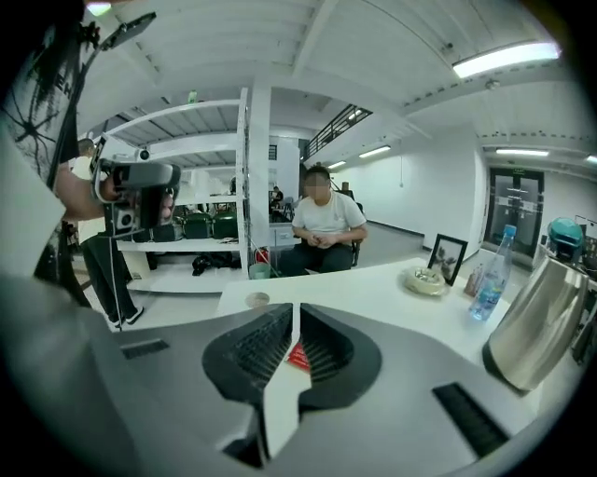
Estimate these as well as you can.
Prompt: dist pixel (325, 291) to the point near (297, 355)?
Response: 191mm

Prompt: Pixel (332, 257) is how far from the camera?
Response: 1076mm

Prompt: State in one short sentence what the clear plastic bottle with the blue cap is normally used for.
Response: It is normally used for holding water or another drink.

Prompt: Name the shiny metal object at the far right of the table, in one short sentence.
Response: It is a silver metal kettle or jug.

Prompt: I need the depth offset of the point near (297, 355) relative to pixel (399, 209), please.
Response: -3221mm

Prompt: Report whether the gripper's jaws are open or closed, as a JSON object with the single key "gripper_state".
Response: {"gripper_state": "open"}

